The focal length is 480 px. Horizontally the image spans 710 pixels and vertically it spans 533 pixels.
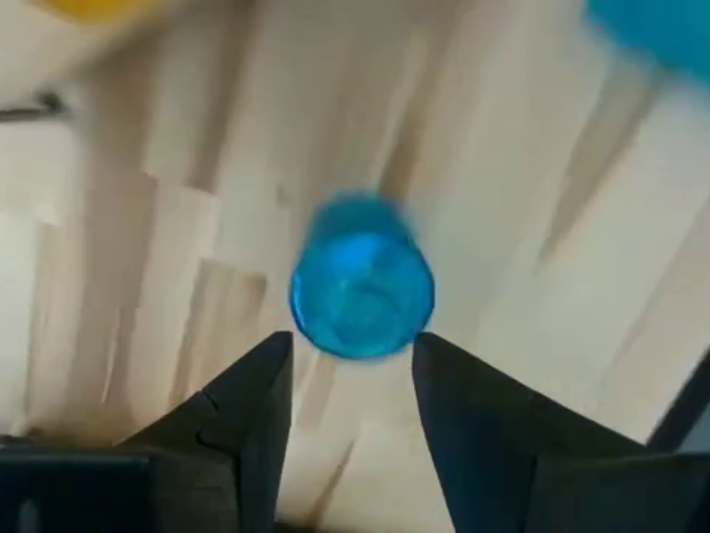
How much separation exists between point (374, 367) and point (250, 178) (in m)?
0.143

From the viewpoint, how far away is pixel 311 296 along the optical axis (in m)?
0.195

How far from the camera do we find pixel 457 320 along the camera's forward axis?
0.304 metres

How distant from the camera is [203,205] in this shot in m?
0.275

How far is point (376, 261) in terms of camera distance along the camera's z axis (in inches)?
7.44

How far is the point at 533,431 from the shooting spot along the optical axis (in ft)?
0.213

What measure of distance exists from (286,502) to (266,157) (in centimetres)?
25.0

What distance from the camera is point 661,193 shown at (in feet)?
0.921

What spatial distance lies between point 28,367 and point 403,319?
0.272m

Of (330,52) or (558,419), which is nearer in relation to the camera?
(558,419)

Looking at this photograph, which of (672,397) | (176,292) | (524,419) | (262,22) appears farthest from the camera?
(672,397)

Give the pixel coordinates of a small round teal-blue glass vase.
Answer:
(361, 296)

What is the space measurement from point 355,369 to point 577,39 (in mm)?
224

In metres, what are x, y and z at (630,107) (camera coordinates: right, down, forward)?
(0.146, -0.084, 0.265)

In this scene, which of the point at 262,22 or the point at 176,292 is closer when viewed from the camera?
the point at 262,22

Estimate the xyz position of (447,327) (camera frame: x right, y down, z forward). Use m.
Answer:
(0.057, 0.038, 0.305)

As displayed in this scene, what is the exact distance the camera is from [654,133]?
0.885ft

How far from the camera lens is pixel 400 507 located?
1.157ft
